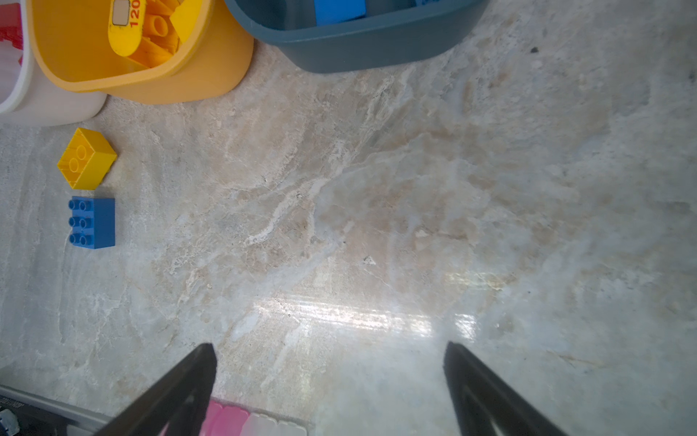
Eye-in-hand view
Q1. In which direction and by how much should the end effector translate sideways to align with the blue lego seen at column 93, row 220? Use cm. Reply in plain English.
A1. The arm's lateral step to align the jaws with the blue lego seen at column 93, row 220 is 23.2 centimetres to the left.

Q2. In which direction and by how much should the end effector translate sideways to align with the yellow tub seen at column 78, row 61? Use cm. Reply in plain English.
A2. The arm's lateral step to align the jaws with the yellow tub is 20.3 centimetres to the left.

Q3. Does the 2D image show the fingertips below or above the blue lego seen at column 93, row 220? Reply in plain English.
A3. In the 2D image, the fingertips are below the blue lego seen at column 93, row 220.

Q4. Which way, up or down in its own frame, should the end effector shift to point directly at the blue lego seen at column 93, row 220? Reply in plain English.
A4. To aim directly at the blue lego seen at column 93, row 220, the end effector must shift, in its own frame, down.

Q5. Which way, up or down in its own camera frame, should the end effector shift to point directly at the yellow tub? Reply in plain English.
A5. For pointing at the yellow tub, the required shift in the wrist image is up.

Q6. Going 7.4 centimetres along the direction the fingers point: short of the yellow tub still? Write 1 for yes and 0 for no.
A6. 1

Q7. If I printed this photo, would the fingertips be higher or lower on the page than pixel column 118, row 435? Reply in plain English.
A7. In the photo, the fingertips appear higher than pixel column 118, row 435.

